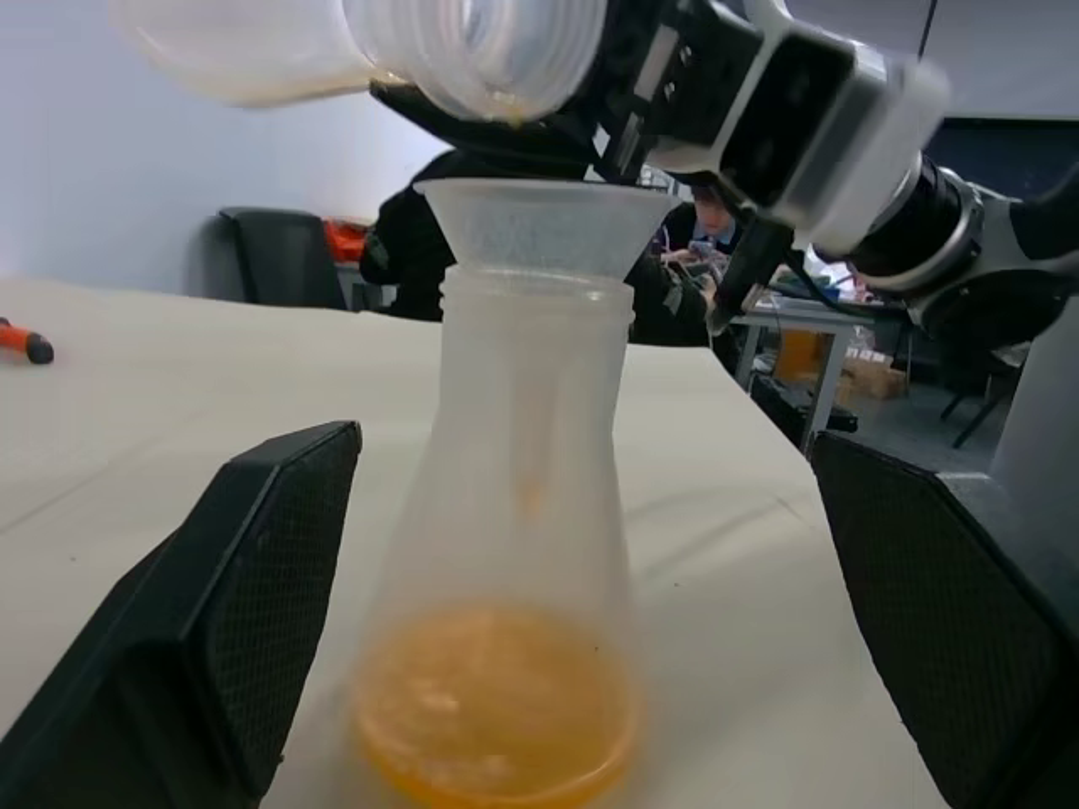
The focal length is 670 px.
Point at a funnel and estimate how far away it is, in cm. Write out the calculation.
Location: (567, 228)
Edge pixels: (436, 219), (652, 234)
Size in pixels = sqrt((652 - 436)**2 + (234 - 219)**2) = 217 px
Physical size ~ 4.6 cm
Depth = focal length * physical size / size in pixels = 670 * 4.6 / 217 = 14.2 cm
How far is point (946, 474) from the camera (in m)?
0.073
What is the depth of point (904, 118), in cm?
17.6
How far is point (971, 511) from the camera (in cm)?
6.7
